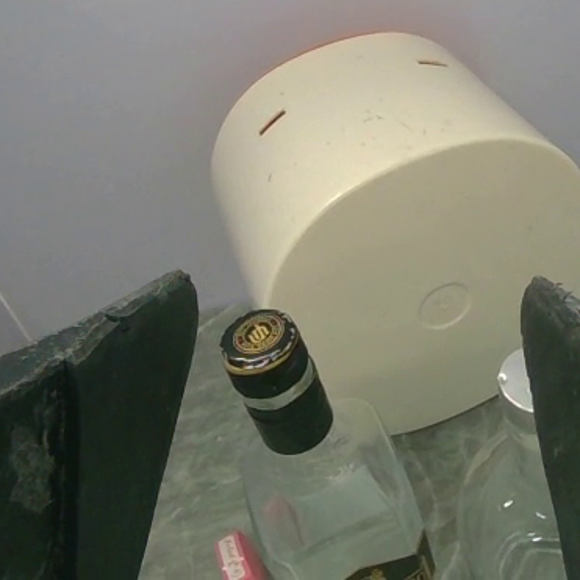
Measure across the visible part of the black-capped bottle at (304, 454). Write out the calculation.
Actual size ≈ 6.0 cm
Opposite edges: (243, 470), (385, 434)
Size in pixels = √((385 − 243)² + (470 − 434)²) = 146 px
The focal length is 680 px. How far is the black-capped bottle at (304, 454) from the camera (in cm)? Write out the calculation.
Depth = focal length × actual size ÷ size in pixels = 680 × 6.0 ÷ 146 = 27.9 cm
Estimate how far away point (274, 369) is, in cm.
23.0
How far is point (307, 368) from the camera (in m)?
0.24
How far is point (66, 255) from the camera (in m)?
0.63
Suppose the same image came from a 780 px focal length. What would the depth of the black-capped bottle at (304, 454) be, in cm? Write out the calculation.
Depth = focal length × actual size ÷ size in pixels = 780 × 6.0 ÷ 146 = 32.1 cm
